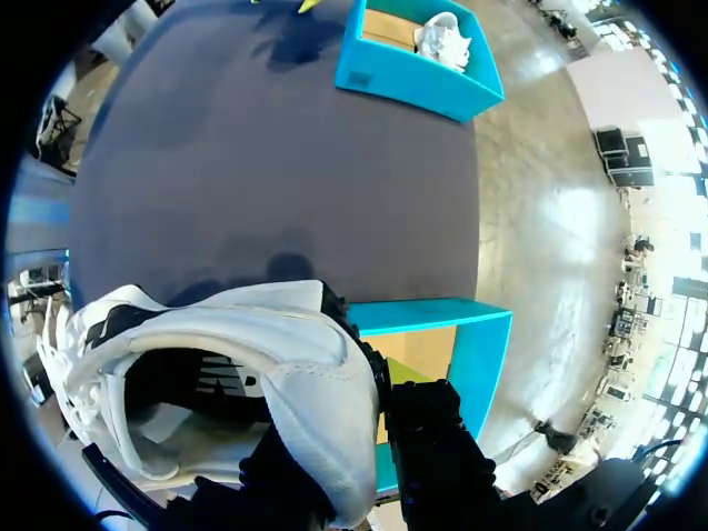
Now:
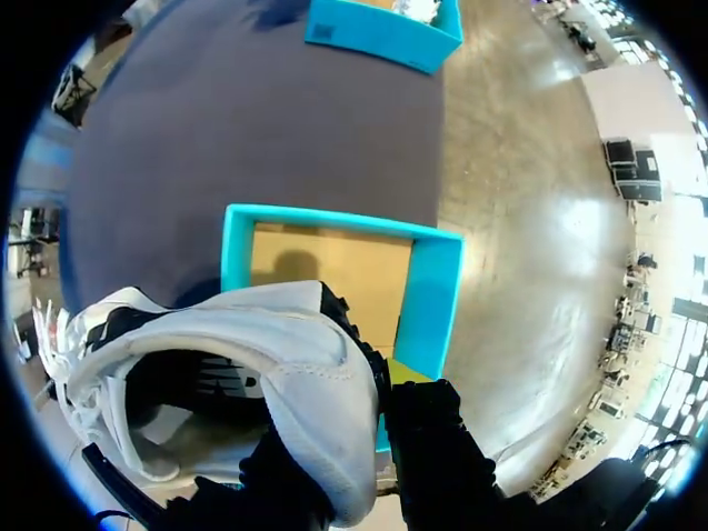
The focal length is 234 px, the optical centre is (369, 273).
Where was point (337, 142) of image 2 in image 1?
[392, 217]
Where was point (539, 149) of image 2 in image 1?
[535, 152]
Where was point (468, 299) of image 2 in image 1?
hidden
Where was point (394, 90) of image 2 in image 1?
[435, 148]
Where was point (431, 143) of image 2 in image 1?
[471, 204]
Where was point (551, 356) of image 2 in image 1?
[557, 349]
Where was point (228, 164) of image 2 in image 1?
[282, 249]
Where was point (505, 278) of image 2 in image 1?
[511, 284]
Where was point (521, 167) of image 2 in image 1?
[520, 173]
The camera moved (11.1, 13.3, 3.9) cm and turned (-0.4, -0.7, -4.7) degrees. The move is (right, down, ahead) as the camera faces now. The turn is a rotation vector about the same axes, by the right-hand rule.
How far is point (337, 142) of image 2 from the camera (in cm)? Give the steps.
In image 1: (392, 217)
Lens distortion: too large to triangulate
Estimated depth ≈ 36.5 cm
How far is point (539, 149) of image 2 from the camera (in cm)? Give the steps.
In image 1: (535, 152)
Lens distortion: too large to triangulate
Estimated depth ≈ 159.4 cm
